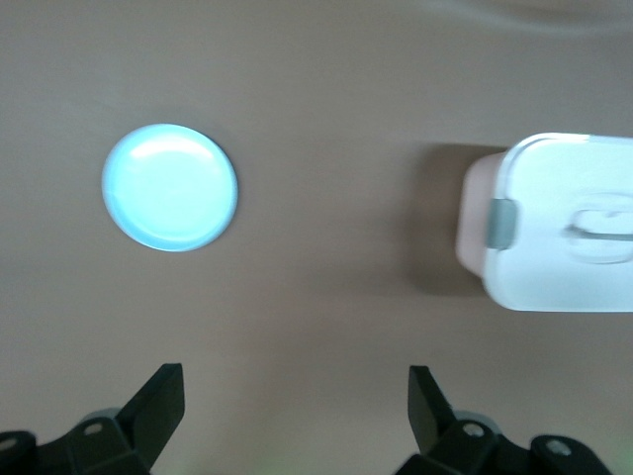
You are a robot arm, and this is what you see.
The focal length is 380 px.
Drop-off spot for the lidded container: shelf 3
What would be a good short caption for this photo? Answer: Robot gripper above a tabletop
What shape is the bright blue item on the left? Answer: Round, like a disc
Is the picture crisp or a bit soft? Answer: A bit soft and blurry
From this vantage point, how far off is pixel column 125, row 253 in cm? Answer: approximately 58.7cm
In terms of depth, which comes first from the camera: the box at column 554, row 223 or pixel column 113, row 406? Answer: the box at column 554, row 223
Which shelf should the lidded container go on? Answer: Shelf 3
